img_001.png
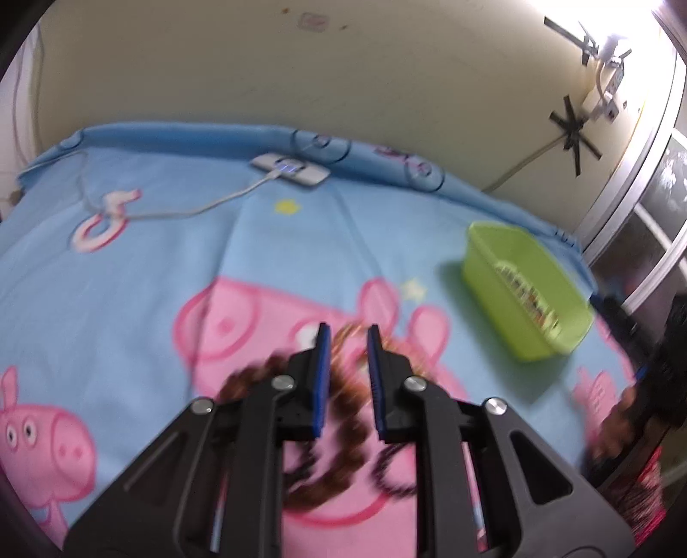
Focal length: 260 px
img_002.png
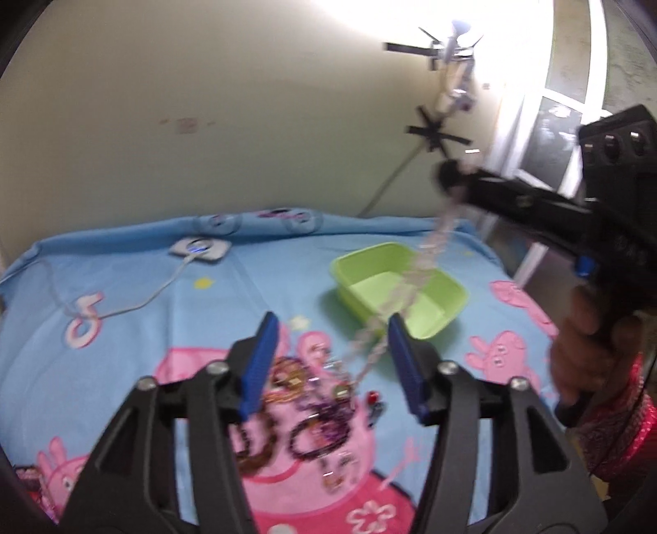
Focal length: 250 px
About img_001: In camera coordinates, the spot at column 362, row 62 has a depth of 26.2 centimeters.
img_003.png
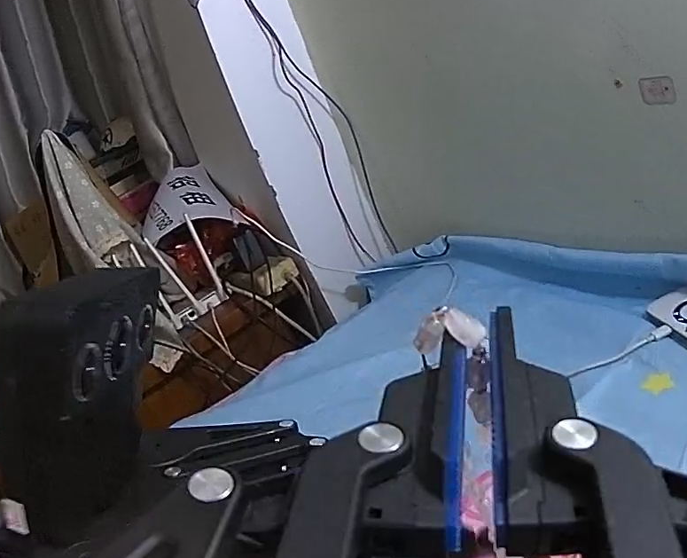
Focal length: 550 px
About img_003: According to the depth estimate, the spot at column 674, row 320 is 41.5 centimeters from the camera.
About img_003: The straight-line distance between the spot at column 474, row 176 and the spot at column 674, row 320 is 30.9 centimeters.
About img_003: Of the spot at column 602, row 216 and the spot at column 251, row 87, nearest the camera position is the spot at column 602, row 216.
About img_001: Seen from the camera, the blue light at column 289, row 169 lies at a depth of 31.1 centimeters.
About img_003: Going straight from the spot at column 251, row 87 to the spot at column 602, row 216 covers 55.1 centimeters.
